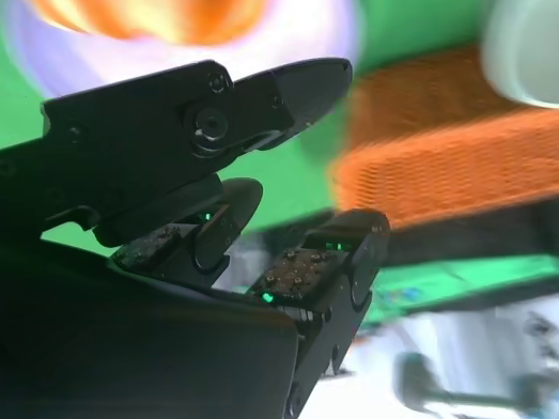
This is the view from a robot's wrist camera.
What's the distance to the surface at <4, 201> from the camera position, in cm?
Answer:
6.5 centimetres.
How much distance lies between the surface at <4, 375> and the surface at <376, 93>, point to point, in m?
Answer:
They're about 0.301 metres apart.
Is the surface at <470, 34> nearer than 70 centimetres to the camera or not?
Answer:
yes
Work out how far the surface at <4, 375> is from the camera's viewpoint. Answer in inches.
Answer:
Depth: 1.9 inches.
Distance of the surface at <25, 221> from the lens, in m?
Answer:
That's 0.066 metres.
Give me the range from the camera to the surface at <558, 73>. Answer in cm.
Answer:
24.1 centimetres from the camera.
